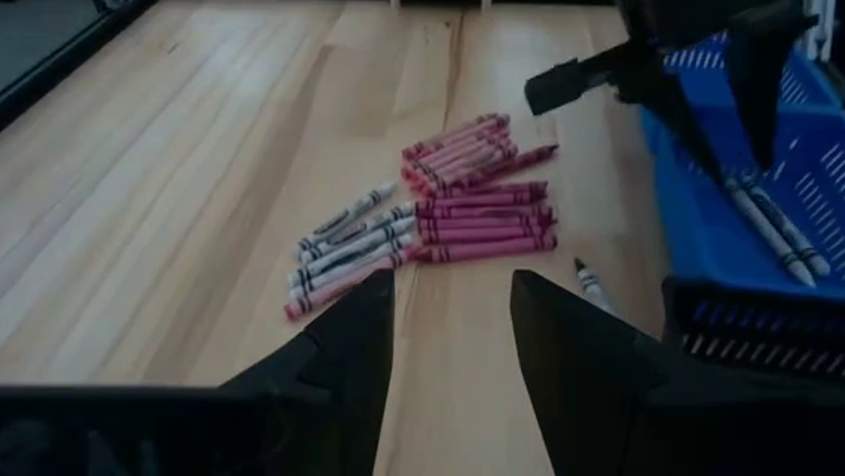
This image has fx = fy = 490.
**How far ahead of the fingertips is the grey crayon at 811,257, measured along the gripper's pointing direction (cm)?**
16.3 cm

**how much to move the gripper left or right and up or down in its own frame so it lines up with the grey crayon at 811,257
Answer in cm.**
right: 22.6 cm; down: 6.9 cm

